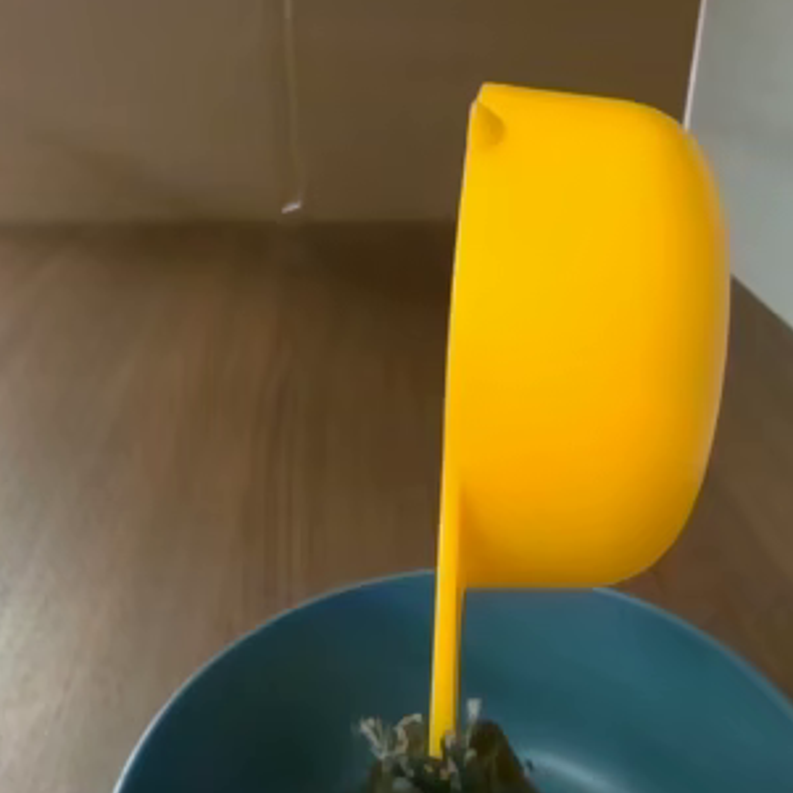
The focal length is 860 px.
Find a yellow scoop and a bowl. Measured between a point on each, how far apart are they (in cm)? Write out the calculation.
Yellow scoop: pixel (591, 262), depth ≈ 9.7 cm
Bowl: pixel (657, 736), depth ≈ 25.1 cm
Difference across the image ≈ 11.4 cm
Depth difference = 25.1 − 9.7 = 15.4 cm
Distance = √(difference across the image² + depth difference²) = √(11.4² + 15.4²) = 19.2 cm
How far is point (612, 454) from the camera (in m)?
0.098
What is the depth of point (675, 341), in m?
0.097
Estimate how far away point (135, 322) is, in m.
0.674
